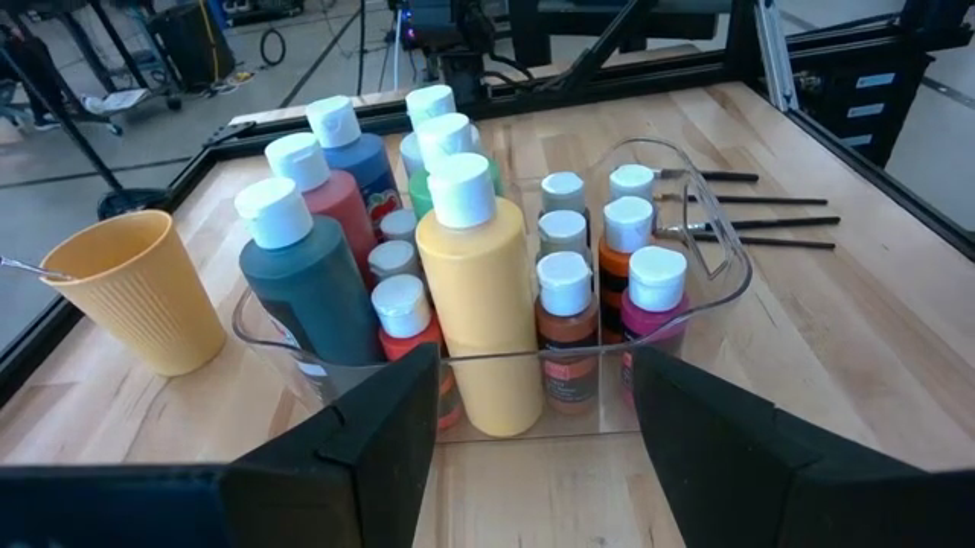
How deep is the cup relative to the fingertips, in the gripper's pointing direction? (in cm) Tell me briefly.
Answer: Roughly 19.1 centimetres.
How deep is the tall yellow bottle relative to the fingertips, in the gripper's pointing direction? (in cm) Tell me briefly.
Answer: Roughly 10.6 centimetres.
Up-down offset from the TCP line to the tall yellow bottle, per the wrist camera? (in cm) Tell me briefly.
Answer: About 0.2 centimetres up.
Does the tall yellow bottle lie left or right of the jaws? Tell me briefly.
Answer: Left, no doubt.
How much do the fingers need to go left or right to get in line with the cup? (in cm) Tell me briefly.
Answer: About 23.8 centimetres left, I think.
